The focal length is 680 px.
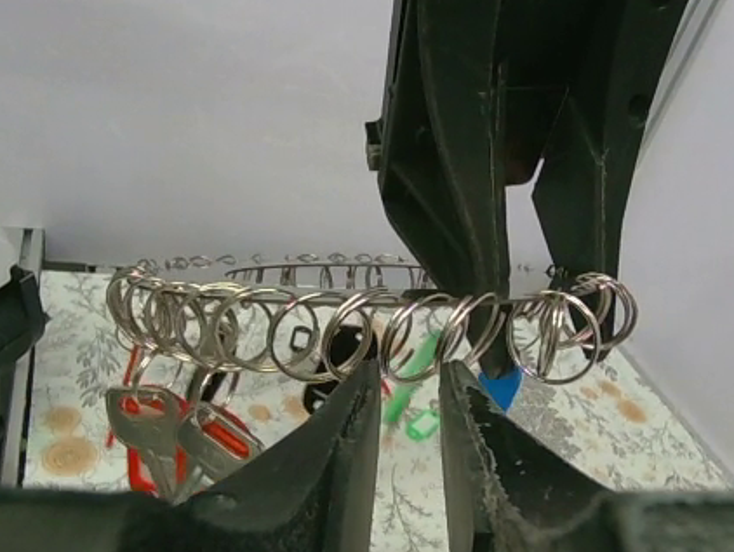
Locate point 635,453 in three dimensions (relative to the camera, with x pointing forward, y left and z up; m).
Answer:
(0.732, -0.298, -0.197)

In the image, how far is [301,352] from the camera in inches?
6.00

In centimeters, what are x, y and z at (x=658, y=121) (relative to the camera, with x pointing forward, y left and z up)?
(90.4, -39.7, 21.1)

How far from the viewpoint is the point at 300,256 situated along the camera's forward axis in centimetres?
89.1

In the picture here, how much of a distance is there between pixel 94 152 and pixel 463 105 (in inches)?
25.38

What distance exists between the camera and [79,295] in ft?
2.309

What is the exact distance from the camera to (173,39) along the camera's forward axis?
700 mm

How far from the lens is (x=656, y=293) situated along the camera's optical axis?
89.2cm

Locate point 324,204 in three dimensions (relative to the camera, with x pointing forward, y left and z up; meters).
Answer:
(0.861, 0.052, 0.089)

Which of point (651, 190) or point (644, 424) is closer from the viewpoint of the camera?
point (644, 424)

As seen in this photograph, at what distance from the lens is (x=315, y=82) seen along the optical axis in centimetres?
76.8

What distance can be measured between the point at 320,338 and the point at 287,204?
709 mm

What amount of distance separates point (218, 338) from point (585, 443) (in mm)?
649

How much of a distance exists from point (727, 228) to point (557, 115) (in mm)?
683

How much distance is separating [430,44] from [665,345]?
2.650ft

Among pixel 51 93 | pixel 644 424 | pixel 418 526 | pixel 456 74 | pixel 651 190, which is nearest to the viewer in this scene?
pixel 456 74

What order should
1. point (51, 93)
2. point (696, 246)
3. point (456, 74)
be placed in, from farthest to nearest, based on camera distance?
point (696, 246)
point (51, 93)
point (456, 74)

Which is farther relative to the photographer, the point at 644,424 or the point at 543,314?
the point at 644,424

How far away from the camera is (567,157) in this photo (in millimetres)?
219

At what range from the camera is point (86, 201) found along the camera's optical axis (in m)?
0.773

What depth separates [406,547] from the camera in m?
0.550

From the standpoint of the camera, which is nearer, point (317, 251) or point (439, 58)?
point (439, 58)

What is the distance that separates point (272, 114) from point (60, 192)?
244 mm
